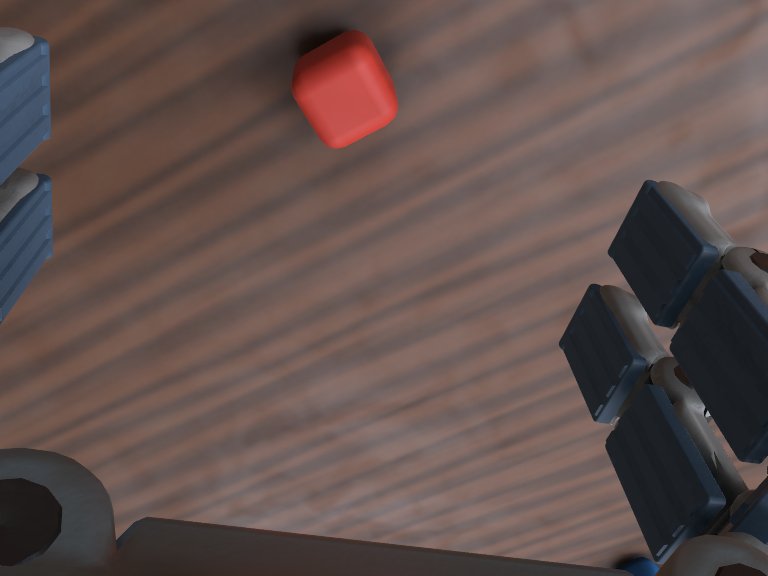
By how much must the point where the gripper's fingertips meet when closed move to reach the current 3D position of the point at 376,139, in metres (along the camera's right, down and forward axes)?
(0.006, -0.033, 0.076)

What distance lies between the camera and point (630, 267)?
0.14 meters

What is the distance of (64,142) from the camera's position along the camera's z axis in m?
0.22

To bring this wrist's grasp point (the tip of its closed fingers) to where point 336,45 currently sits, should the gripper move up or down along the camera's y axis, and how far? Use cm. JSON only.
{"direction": "up", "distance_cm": 5.2}

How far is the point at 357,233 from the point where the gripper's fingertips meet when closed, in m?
0.10

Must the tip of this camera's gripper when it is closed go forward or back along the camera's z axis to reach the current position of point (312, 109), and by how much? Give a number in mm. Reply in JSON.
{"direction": "forward", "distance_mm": 44}

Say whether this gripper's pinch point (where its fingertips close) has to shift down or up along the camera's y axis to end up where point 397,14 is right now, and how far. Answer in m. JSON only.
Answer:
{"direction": "up", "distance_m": 0.065}

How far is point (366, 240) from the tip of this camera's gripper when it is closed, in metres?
0.10

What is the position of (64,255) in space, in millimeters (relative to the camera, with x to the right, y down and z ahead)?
(-114, -12, 243)

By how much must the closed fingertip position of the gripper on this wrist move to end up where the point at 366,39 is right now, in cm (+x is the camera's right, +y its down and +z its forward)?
(0.3, -5.5, 4.6)

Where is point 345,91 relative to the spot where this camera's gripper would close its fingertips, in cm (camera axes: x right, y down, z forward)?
(-0.2, -3.9, 4.1)

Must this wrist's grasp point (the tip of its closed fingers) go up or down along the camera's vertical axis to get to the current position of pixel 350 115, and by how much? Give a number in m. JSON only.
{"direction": "up", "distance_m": 0.033}

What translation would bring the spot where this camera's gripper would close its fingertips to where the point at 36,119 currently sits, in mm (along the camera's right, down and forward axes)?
(-56, -15, -23)

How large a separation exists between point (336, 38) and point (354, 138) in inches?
1.14

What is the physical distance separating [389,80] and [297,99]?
28 millimetres

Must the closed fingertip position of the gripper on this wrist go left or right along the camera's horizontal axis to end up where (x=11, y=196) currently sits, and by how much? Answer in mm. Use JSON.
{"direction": "left", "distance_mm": 62}

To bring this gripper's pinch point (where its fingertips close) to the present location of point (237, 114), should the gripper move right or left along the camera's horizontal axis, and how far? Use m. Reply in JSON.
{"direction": "left", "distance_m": 0.038}

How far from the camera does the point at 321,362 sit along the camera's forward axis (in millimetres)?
279

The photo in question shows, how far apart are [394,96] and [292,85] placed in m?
0.03

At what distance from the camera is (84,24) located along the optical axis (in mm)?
198
